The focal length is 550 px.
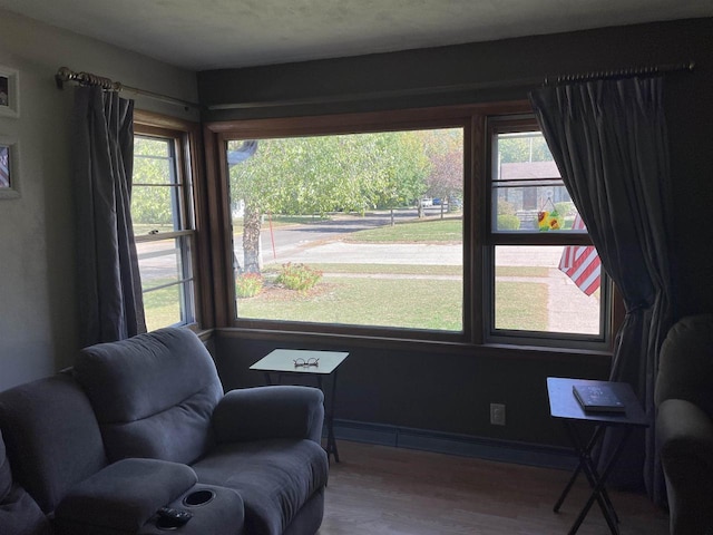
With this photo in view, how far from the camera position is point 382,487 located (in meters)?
2.96

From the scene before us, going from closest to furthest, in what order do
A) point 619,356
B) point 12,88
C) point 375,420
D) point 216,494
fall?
point 216,494 → point 12,88 → point 619,356 → point 375,420

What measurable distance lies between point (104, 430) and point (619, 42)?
3.02 metres

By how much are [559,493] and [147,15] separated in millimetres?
3075

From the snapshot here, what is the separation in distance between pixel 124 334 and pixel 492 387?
2.06 metres

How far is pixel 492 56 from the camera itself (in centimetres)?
303

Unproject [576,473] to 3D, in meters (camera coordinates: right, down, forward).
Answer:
(1.04, 0.97, 2.61)

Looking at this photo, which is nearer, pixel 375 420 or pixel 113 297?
pixel 113 297

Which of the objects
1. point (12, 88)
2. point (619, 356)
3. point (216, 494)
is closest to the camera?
point (216, 494)

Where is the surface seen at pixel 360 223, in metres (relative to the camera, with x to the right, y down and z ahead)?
(0.02, -0.28, 3.50)

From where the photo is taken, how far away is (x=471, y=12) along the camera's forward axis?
2568mm

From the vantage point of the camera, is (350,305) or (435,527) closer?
(435,527)

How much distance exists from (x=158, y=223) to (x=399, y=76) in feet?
5.57

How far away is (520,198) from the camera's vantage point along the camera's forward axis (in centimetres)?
314

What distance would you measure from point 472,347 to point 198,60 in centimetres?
236

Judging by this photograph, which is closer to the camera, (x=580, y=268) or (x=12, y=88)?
(x=12, y=88)

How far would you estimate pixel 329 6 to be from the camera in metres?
2.45

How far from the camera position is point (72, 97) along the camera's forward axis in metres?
2.69

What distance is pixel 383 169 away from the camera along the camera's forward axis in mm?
3408

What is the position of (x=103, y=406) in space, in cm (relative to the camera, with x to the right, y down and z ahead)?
(-103, 56, 226)

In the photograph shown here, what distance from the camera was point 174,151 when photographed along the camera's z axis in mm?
3541

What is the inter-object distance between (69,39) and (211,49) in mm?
720

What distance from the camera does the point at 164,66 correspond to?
3.31 m
